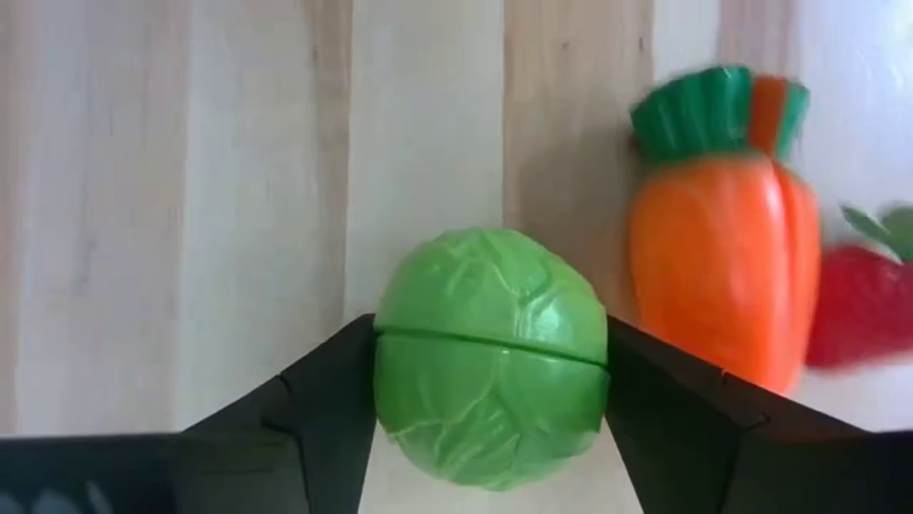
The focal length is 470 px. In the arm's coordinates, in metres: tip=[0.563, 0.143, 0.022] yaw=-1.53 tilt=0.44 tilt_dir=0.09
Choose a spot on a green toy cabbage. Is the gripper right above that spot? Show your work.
Green toy cabbage: at (490, 356)
Going straight down, the gripper lands at: (500, 337)
Offset right in the picture ≈ -0.003 m
Offset up in the picture ≈ -0.001 m
Picture right, in the arm's axes = (cos(yaw), sin(yaw)) = (cos(-1.53), sin(-1.53)) = (0.041, -0.999)
Picture up, in the arm's axes = (-sin(yaw), cos(yaw)) = (0.999, 0.041)
Move = offset right * picture right + offset up * picture up = -0.003 * (0.041, -0.999) + (-0.001) * (0.999, 0.041) = (-0.001, 0.003) m
New position = tip + move = (0.563, 0.143) + (-0.001, 0.003) = (0.562, 0.146) m
Length of the move = sqrt((-0.001)^2 + 0.003^2) = 0.003 m
Lined up (within 0.02 m)? 0.003 < 0.02, so yes
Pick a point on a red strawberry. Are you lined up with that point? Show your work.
Red strawberry: at (863, 309)
Going straight down, the gripper lands at: (500, 337)
Offset right in the picture ≈ 0.089 m
Offset up in the picture ≈ 0.006 m
Picture right, in the arm's axes = (cos(yaw), sin(yaw)) = (cos(-1.53), sin(-1.53)) = (0.041, -0.999)
Picture up, in the arm's axes = (-sin(yaw), cos(yaw)) = (0.999, 0.041)
Move = offset right * picture right + offset up * picture up = 0.089 * (0.041, -0.999) + 0.006 * (0.999, 0.041) = (0.010, -0.089) m
New position = tip + move = (0.563, 0.143) + (0.010, -0.089) = (0.573, 0.054) m
Length of the move = sqrt(0.010^2 + (-0.089)^2) = 0.090 m
Lined up (within 0.02 m)? 0.090 >= 0.02, so no
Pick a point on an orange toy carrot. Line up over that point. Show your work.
Orange toy carrot: at (713, 244)
Going straight down, the gripper lands at: (500, 337)
Offset right in the picture ≈ 0.046 m
Offset up in the picture ≈ 0.021 m
Picture right, in the arm's axes = (cos(yaw), sin(yaw)) = (cos(-1.53), sin(-1.53)) = (0.041, -0.999)
Picture up, in the arm's axes = (-sin(yaw), cos(yaw)) = (0.999, 0.041)
Move = offset right * picture right + offset up * picture up = 0.046 * (0.041, -0.999) + 0.021 * (0.999, 0.041) = (0.023, -0.045) m
New position = tip + move = (0.563, 0.143) + (0.023, -0.045) = (0.586, 0.098) m
Length of the move = sqrt(0.023^2 + (-0.045)^2) = 0.051 m
Lined up before the move (within 0.02 m)? 0.051 >= 0.02, so no
